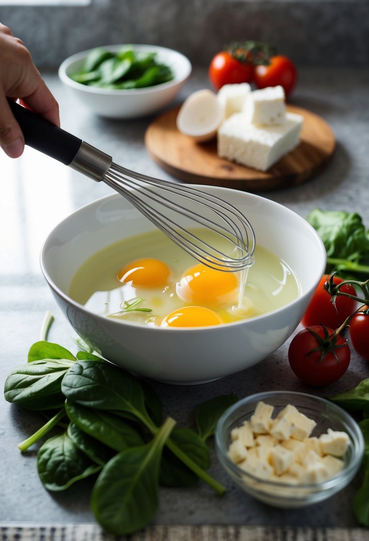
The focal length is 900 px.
Prompt: The metal whisk nearer to the lens than the block of feta cheese at pixel 257,140?
Response: Yep.

Prompt: Is the pile of spinach leaves at pixel 110,434 less than 1000 mm out from the lens?
Response: Yep.

Prompt: What distance is the white mixing bowl at pixel 188,342 from the camera at? Measure in millimetres. No need to be exact.
Response: 590 mm.

Prompt: Tell me the distance between the pile of spinach leaves at pixel 110,434 and the glass bowl at pixel 322,422. Measure in millimetres. No need to be exact.
Response: 143 mm.

Prompt: Find the depth of the glass bowl at pixel 322,422. Measure in millimetres. No need to be exact.
Response: 609 mm.

Prompt: What's the depth to pixel 0,356? Measure in millimetres. No need to be exact.
Response: 700 mm.

Prompt: distance from the block of feta cheese at pixel 257,140 to the white mixing bowl at pixel 188,342? Measure in millimetres. No need to be exact.
Response: 407 mm.

Prompt: Measure how far pixel 151,290 and the metal whisk at pixel 153,198 are from each other. Measure in millimetres. No need to be exact.
Response: 74 mm.

